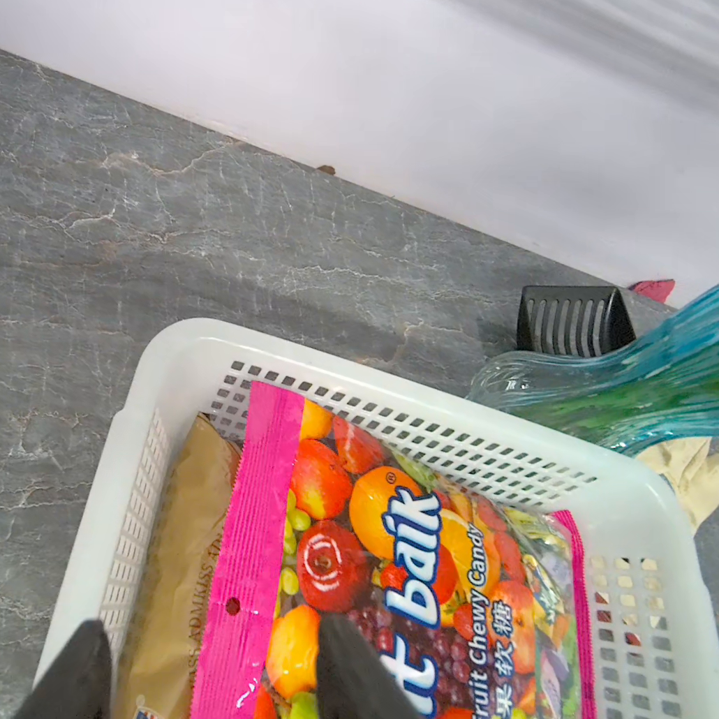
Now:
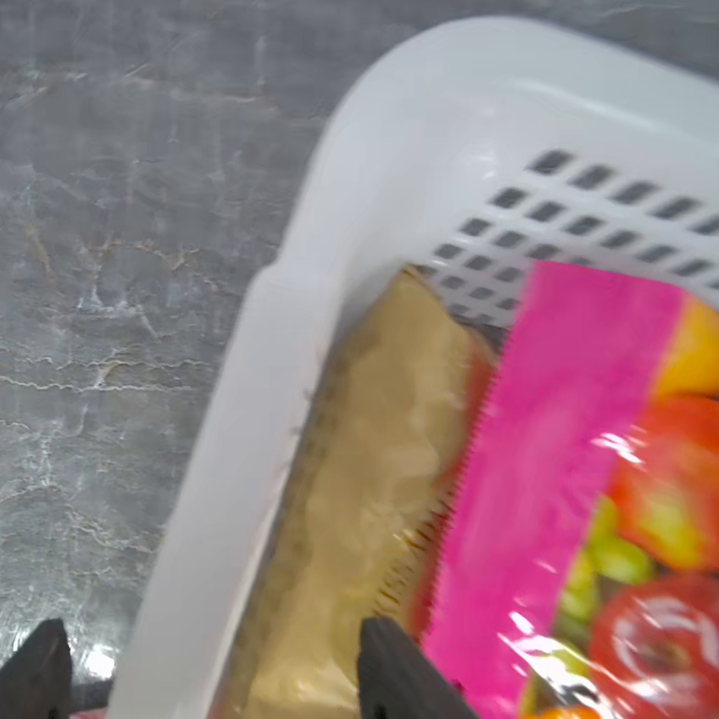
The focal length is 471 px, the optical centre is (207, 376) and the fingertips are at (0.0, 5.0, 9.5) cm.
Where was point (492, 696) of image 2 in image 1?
[260, 610]
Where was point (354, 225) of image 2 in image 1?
[156, 389]
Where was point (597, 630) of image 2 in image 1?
[297, 558]
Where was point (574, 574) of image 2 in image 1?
[285, 531]
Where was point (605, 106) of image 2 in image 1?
[244, 346]
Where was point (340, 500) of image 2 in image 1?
[174, 545]
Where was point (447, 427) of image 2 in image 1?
[222, 493]
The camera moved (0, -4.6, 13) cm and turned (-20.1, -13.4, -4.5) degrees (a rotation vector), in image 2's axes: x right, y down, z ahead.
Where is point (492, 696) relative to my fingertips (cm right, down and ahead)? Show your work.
Same point in image 1: (260, 610)
Lens distortion: small
With the camera's turn undone = (260, 610) rotated by (20.1, 13.4, 4.5) degrees = (354, 441)
Disparity in y = 441 − 696 = -255 px
Pixels from centre = 441 − 376 = 65 px
Depth = (focal length × move down − pixels from centre × move ahead) / disparity = (471 × (-4.6) − 65 × 13) / (-255) = (-2166.6 − 845) / (-255) = -3011.6 / (-255) = 11.8 cm
Right of the camera ≈ 7.1 cm
Down from the camera ≈ 7.5 cm
Offset = (right, down, depth) − fingertips = (7.1, 7.5, 11.8) − (0.0, 5.0, 9.5) = (7.1, 2.5, 2.3) cm
Is that point where the fingertips would close? no
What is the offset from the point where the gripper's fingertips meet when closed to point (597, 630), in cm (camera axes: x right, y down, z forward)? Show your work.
Same point in image 1: (297, 558)
Lens distortion: small
With the camera's turn undone = (297, 558) rotated by (20.1, 13.4, 4.5) degrees = (400, 401)
Disparity in y = 401 − 630 = -229 px
Pixels from centre = 401 − 376 = 25 px
Depth = (focal length × move down − pixels from centre × move ahead) / disparity = (471 × (-4.6) − 25 × 13) / (-229) = (-2166.6 − 325) / (-229) = -2491.6 / (-229) = 10.9 cm
Right of the camera ≈ 9.0 cm
Down from the camera ≈ 5.5 cm
Offset = (right, down, depth) − fingertips = (9.0, 5.5, 10.9) − (0.0, 5.0, 9.5) = (9.0, 0.5, 1.4) cm
Is that point where the fingertips would close? no
